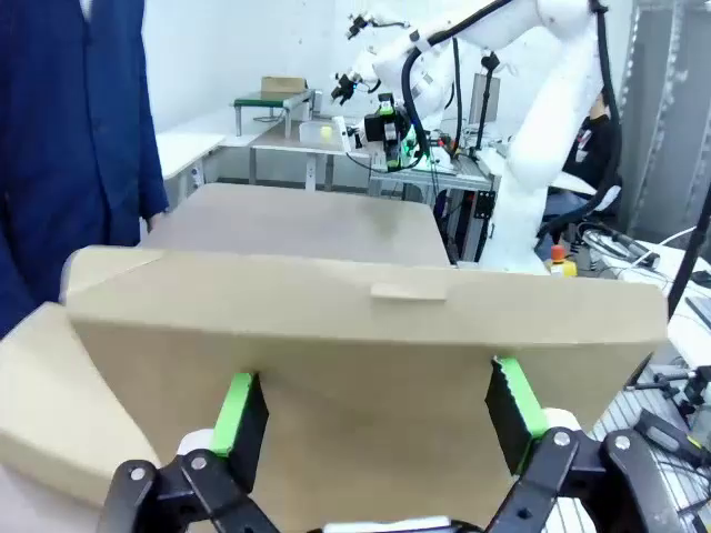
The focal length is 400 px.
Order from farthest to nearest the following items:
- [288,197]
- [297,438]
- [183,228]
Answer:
[288,197] → [183,228] → [297,438]

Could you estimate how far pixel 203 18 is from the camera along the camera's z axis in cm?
264.1

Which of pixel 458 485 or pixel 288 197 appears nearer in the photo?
pixel 458 485

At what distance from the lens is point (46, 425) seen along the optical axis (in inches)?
9.56

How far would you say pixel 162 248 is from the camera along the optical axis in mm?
689

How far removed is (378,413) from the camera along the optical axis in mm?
138

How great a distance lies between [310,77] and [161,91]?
123.6cm

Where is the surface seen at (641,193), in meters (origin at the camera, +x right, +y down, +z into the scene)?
(2.352, -0.647, 2.682)

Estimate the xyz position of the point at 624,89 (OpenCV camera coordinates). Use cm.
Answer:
(229.3, -155.9, 263.1)

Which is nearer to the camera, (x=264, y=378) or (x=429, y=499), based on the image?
(x=264, y=378)

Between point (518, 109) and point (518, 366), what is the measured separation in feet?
11.128

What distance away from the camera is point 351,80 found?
1.826 meters

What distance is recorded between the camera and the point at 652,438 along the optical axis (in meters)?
0.527

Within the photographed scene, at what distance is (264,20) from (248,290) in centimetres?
353.4

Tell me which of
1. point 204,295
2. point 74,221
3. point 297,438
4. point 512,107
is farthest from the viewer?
point 512,107

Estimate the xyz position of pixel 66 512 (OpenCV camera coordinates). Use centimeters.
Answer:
(-26.6, 22.0, 25.1)

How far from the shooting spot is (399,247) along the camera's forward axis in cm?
77.2

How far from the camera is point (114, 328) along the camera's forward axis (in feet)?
0.377

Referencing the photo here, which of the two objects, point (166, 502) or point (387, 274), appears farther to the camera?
point (387, 274)

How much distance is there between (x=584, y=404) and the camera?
145mm

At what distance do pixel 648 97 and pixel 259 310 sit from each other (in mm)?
3529

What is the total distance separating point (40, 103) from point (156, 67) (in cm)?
249.4

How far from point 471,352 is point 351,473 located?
0.286 ft
